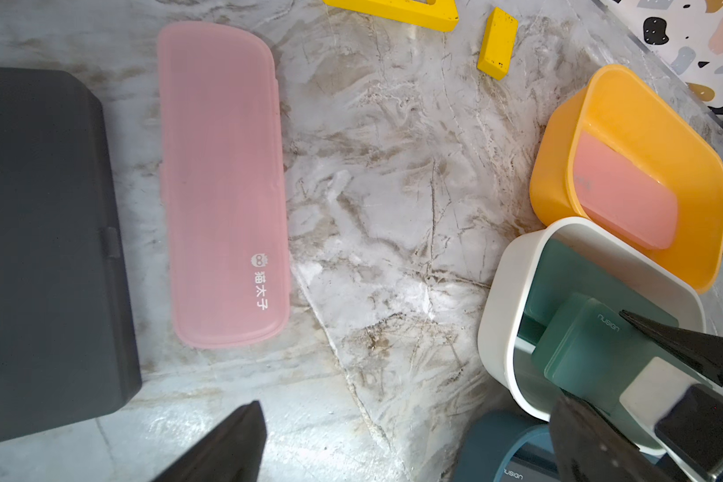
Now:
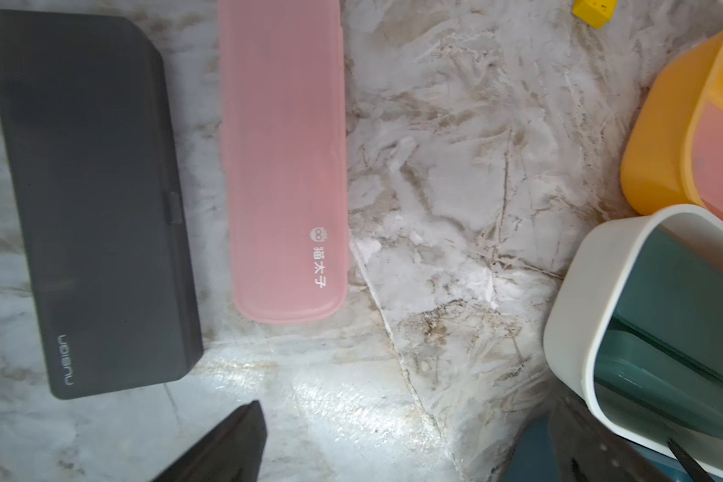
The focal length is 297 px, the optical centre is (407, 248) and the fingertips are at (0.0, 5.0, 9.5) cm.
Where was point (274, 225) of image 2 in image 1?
[215, 254]
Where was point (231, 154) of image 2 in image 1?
[171, 190]
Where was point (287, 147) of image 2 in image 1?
[227, 183]
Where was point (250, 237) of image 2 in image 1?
[190, 266]
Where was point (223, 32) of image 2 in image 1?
[164, 83]
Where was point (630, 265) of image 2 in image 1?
[533, 271]
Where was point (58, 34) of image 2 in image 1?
out of view
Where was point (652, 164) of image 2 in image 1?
[550, 185]
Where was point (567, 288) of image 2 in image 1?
[492, 296]
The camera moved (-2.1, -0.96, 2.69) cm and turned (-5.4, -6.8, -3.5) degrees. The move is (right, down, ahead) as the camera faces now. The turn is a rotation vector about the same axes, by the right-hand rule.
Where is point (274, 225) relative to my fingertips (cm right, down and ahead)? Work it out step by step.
Match in image 1: (215, 254)
Lens distortion: small
Corrected for the turn = (215, 254) rotated by (5.4, 6.8, 3.5) degrees = (262, 216)
Parallax in x = 262 − 274 = -12 px
Pixels from centre = 262 − 407 = -145 px
Depth = (focal length × move right − pixels from centre × move ahead) / parallax = (297 × (-2.1) − (-145) × 2.69) / (-12) = (-623.7 − (-390.05)) / (-12) = -233.65 / (-12) = 19.5 cm
Right of the camera = (x − centre x) × depth / focal length = (274 − 407) × 19.5 / 297 = -8.7 cm
Down from the camera = (y − centre y) × depth / focal length = (225 − 248) × 19.5 / 297 = -1.5 cm
From the fingertips = (right, down, depth) − fingertips = (-8.7, -1.5, 19.5) − (0.0, 5.0, 9.5) = (-8.7, -6.5, 10.0) cm
Would the fingertips close on that exact spot? no
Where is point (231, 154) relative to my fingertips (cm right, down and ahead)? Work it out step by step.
Match in image 1: (171, 190)
Lens distortion: small
Corrected for the turn = (171, 190) rotated by (5.4, 6.8, 3.5) degrees = (223, 154)
Parallax in x = 223 − 231 = -8 px, too small to triangulate
Depth by eye ≈ 18.6 cm
Right of the camera ≈ -11.1 cm
Down from the camera ≈ -5.5 cm
From the fingertips = (right, down, depth) − fingertips = (-11.1, -5.5, 18.6) − (0.0, 5.0, 9.5) = (-11.1, -10.5, 9.1) cm
Would the fingertips close on that exact spot? no
